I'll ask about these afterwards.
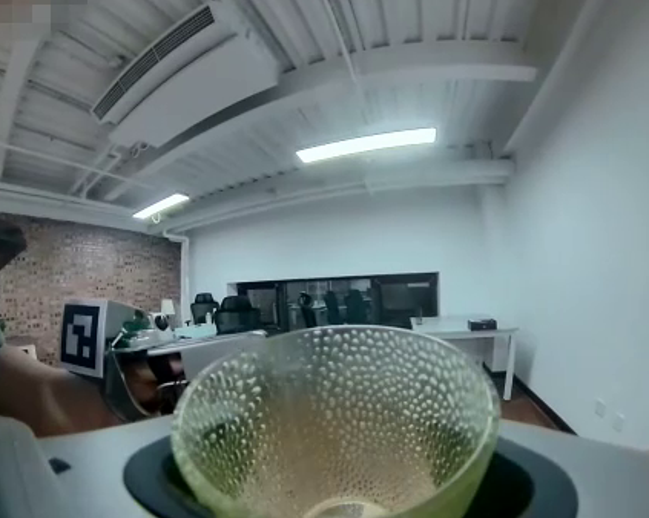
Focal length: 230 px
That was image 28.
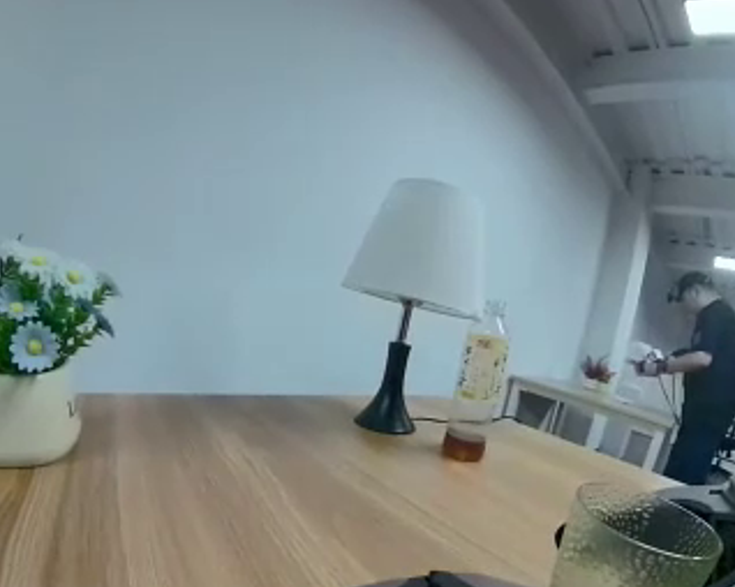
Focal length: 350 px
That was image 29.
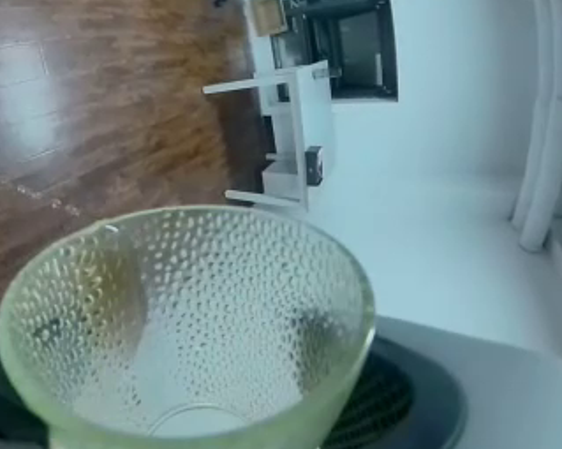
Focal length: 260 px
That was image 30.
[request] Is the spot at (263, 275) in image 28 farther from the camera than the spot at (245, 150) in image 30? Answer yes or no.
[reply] Yes
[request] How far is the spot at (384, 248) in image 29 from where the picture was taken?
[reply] 0.47 meters
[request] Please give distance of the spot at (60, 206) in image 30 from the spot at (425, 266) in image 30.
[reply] 2.06 meters
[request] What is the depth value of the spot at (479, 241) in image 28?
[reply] 2.62 meters
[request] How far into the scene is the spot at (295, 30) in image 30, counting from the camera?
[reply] 2.41 meters
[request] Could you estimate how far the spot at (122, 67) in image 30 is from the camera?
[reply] 1.06 meters
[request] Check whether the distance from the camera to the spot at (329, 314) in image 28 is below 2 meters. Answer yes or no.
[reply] No
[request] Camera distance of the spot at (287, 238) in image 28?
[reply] 3.62 meters
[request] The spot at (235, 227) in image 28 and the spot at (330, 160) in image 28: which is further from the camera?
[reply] The spot at (235, 227) in image 28
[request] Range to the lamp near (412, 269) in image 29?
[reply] 0.44 meters
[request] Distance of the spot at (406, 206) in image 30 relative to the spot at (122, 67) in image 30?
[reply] 2.27 meters
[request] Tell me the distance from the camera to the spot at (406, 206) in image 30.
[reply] 2.23 meters
